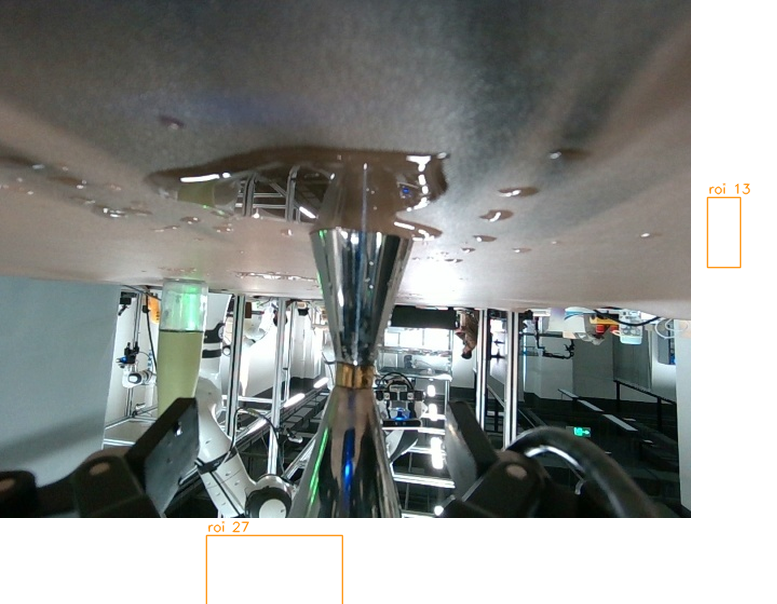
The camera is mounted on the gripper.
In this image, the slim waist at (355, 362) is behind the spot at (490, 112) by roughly 9.4 centimeters.
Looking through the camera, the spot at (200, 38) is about 4.7 centimeters away.
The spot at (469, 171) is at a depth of 8.5 centimeters.
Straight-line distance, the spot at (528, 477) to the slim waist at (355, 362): 6.9 centimeters.
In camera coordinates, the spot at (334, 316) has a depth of 15.7 centimeters.
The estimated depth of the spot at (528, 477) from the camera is 10.2 centimeters.
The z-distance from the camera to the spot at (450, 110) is 6.0 centimeters.
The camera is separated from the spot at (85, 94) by 6.1 centimeters.
